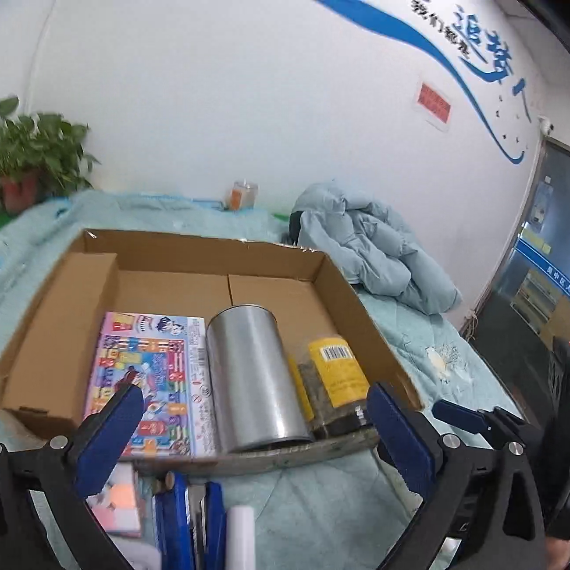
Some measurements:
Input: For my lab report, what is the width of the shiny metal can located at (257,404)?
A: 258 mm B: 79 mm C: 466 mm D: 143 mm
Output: B
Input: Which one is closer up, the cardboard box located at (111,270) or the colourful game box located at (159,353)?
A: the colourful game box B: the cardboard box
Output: A
